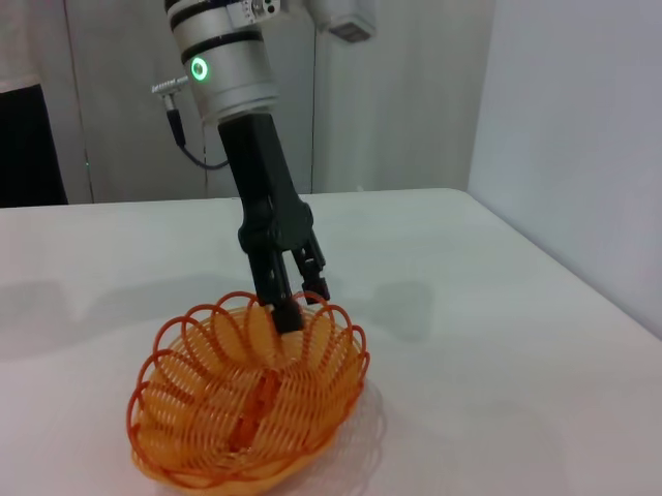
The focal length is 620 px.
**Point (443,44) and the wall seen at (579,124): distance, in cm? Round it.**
58 cm

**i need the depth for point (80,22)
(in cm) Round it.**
171 cm

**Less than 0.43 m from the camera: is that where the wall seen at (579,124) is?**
no

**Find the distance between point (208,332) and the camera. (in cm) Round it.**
45 cm

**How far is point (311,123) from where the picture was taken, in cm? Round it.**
208 cm

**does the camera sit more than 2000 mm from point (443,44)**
no

